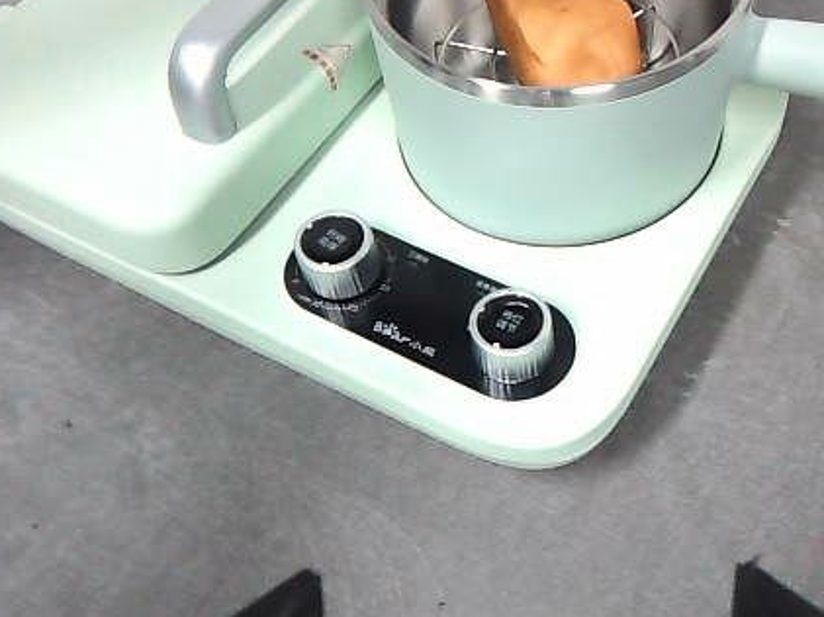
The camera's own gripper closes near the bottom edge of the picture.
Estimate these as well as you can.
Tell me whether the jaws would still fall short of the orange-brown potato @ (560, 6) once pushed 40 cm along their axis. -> No.
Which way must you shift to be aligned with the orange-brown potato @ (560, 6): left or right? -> right
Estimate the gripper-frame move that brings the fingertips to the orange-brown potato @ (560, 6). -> Right: 1.3 cm, up: 8.5 cm, forward: 27.2 cm.
